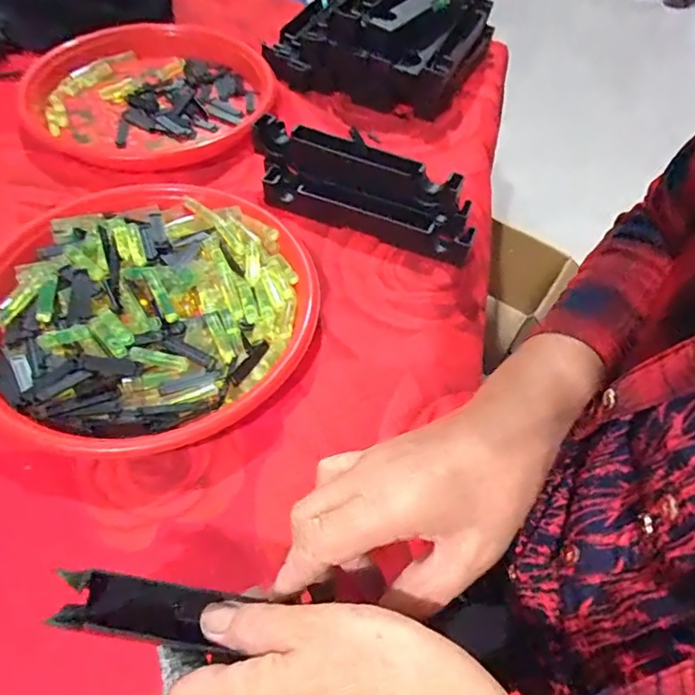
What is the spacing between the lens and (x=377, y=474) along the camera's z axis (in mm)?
261

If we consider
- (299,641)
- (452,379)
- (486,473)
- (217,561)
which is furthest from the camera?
(452,379)

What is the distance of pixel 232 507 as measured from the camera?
35.4 centimetres

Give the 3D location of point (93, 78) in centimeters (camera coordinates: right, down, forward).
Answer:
(-27.9, -29.5, 61.1)

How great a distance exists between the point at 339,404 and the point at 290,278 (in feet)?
0.372

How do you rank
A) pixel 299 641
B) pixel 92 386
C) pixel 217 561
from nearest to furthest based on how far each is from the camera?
1. pixel 299 641
2. pixel 217 561
3. pixel 92 386

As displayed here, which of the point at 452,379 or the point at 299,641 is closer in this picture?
the point at 299,641

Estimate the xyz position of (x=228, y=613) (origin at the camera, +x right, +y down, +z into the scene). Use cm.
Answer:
(-5.4, 12.1, 25.2)

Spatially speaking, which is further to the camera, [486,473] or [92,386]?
[92,386]

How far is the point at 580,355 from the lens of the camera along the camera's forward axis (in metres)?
0.297

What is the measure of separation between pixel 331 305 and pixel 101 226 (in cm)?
19.5

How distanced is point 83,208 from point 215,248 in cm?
11.8

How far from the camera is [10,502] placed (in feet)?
1.142

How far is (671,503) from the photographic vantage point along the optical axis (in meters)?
0.226

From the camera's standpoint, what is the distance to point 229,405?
37.0 centimetres

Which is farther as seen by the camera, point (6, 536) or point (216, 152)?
point (216, 152)

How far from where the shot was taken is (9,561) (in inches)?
12.99

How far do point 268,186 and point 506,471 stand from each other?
14.02 inches

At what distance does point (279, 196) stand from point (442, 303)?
0.179 metres

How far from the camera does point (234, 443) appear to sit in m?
0.377

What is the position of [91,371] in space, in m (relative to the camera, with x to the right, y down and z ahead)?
(-0.178, 0.016, 0.387)

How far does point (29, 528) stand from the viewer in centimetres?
34.0

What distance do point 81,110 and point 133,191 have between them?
16.4 cm
